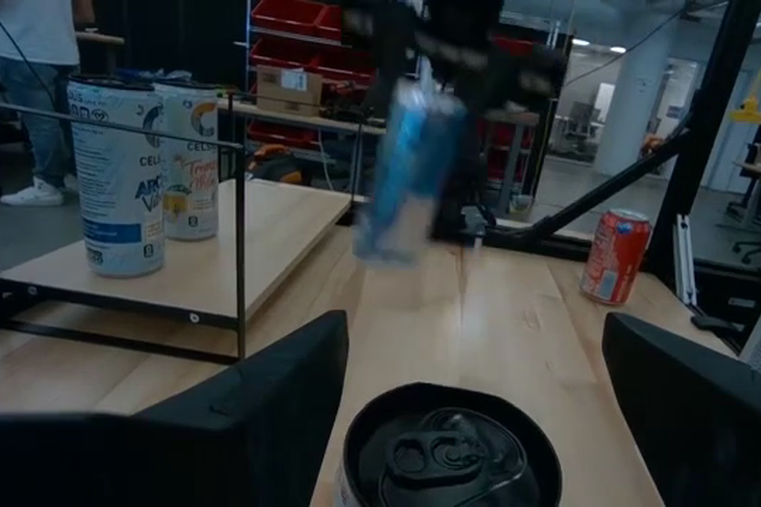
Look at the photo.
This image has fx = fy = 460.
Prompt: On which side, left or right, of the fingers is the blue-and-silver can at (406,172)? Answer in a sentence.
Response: To reach the blue-and-silver can at (406,172), the hand has to go left.

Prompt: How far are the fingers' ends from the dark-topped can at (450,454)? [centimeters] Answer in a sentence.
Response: Distance from the claw tips to the dark-topped can at (450,454) is estimated at 3.1cm.

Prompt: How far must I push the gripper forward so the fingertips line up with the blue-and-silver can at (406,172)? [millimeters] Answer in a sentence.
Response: Along where the gripper points, the separation between its tips and the blue-and-silver can at (406,172) is 225mm.

